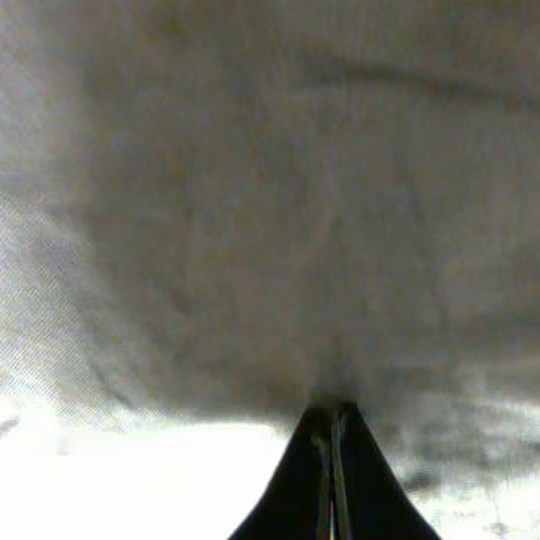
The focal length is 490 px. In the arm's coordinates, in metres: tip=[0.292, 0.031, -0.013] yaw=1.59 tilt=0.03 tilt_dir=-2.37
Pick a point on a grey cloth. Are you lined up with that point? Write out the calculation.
Grey cloth: at (438, 210)
Where the gripper would land: (328, 434)
Gap right in the picture ≈ 0.017 m
Gap up in the picture ≈ 0.048 m
Picture right, in the arm's axes = (cos(yaw), sin(yaw)) = (cos(1.59), sin(1.59)) = (-0.019, 1.000)
Picture up, in the arm's axes = (-sin(yaw), cos(yaw)) = (-1.000, -0.019)
Move = gap right · picture right + gap up · picture up = 0.017 · (-0.019, 1.000) + 0.048 · (-1.000, -0.019) = (-0.048, 0.016) m
Target = tip + move = (0.292, 0.031) + (-0.048, 0.016) = (0.244, 0.047) m
Length of the move = √((-0.048)² + 0.016²) = 0.051 m
Lined up (within 0.02 m)? 0.051 ≥ 0.02, so no
